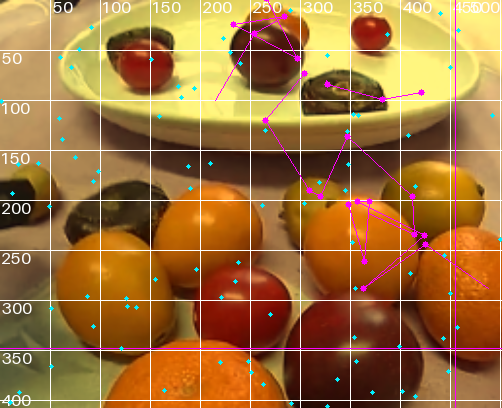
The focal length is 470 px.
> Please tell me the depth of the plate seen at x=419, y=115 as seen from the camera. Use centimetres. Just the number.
19.4
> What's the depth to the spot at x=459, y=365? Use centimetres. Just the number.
13.8
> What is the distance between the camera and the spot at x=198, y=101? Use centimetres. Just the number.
26.4
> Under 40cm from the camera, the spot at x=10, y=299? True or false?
true
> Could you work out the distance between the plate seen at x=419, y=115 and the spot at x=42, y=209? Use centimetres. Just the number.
17.1
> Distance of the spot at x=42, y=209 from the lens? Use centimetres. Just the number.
19.6
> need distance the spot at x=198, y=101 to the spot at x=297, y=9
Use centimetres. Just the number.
16.2
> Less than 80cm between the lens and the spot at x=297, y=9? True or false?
true
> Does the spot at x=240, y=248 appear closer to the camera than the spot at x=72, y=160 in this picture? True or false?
true
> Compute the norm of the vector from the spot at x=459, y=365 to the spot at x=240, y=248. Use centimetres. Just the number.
8.4
